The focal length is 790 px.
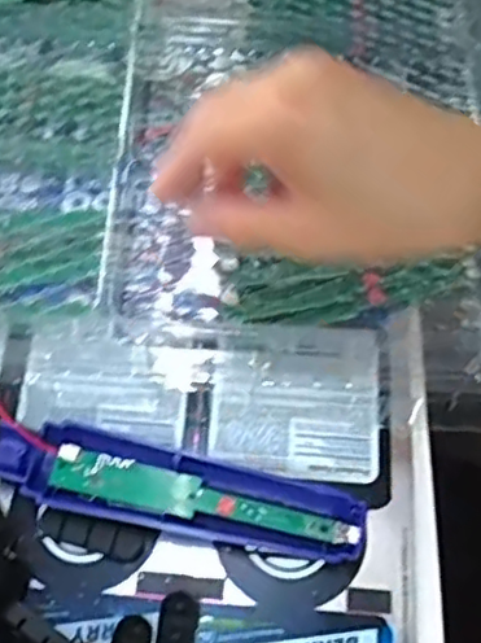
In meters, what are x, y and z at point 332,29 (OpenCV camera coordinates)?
(0.058, -0.185, 0.502)

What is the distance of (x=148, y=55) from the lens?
509 mm

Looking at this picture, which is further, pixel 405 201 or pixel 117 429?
pixel 117 429

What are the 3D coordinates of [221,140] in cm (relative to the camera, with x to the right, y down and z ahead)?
(-0.7, -6.7, 29.5)

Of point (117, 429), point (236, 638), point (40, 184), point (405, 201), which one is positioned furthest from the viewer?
point (40, 184)

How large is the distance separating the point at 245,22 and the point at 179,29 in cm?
4.3

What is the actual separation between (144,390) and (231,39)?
243 millimetres

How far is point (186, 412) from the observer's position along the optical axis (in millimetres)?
392

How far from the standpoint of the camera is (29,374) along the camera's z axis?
0.392m

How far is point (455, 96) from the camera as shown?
48.3 cm

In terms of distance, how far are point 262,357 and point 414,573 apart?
12.6 centimetres

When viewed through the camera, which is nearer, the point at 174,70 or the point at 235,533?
the point at 235,533

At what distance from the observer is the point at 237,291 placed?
1.356 feet

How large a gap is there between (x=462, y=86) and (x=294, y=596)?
0.315 m

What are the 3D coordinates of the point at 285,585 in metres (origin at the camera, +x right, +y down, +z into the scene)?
(0.021, 0.120, 0.360)

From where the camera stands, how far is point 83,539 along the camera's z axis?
36.4cm

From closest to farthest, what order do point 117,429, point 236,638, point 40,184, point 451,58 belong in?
point 236,638
point 117,429
point 40,184
point 451,58

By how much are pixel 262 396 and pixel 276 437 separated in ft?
0.073

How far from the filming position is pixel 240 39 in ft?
1.653

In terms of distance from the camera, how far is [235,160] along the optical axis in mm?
294

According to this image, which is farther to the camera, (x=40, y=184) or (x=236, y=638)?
(x=40, y=184)

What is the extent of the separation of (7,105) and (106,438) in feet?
0.704

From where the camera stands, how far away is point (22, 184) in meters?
0.441
